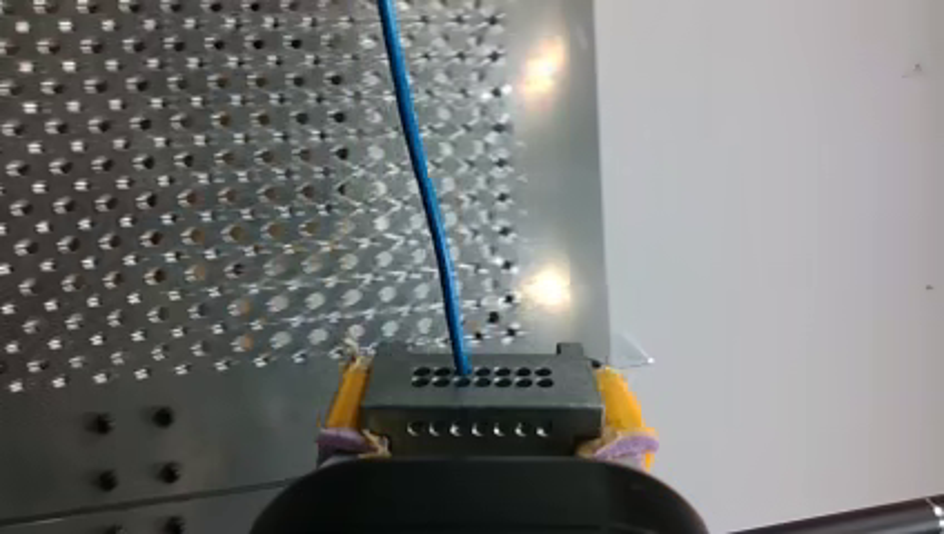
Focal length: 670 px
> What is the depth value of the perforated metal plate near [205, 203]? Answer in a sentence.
The depth is 358 mm.
